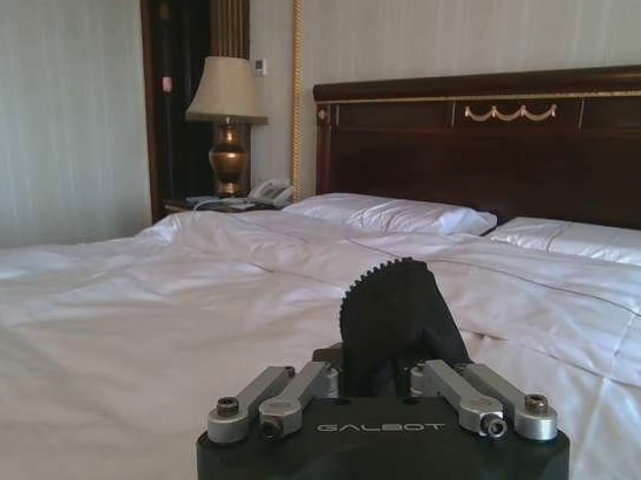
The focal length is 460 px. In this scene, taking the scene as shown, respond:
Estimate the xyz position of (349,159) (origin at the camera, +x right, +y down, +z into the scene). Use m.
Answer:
(0.145, -0.390, 2.261)

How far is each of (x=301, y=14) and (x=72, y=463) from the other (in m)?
2.396

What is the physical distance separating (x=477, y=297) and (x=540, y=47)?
1272 mm

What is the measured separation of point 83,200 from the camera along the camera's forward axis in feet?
10.853

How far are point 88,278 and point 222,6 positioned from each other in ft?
7.389

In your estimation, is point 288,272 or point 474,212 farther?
point 474,212

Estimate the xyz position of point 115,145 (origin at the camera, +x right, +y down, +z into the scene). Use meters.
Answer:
(-1.474, -0.679, 3.409)

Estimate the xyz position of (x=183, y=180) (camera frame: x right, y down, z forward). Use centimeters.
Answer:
(-105.1, -45.4, 362.3)

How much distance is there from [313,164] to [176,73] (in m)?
1.631

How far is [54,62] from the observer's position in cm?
304.4

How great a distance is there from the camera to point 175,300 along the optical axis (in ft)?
3.133

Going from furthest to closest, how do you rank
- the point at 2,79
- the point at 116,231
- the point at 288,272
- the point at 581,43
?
1. the point at 116,231
2. the point at 2,79
3. the point at 581,43
4. the point at 288,272

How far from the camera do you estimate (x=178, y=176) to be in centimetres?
360.6

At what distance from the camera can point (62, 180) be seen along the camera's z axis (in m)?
3.186

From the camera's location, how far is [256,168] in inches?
109.94

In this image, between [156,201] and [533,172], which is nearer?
[533,172]

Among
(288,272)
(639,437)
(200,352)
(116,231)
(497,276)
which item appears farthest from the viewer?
(116,231)

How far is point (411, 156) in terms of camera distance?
6.674 ft

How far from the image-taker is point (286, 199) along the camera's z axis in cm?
236.7

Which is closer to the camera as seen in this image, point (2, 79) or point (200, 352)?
point (200, 352)

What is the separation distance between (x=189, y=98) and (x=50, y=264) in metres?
2.617

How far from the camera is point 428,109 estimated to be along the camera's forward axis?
194.3 cm

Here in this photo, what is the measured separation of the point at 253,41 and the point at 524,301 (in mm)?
2355
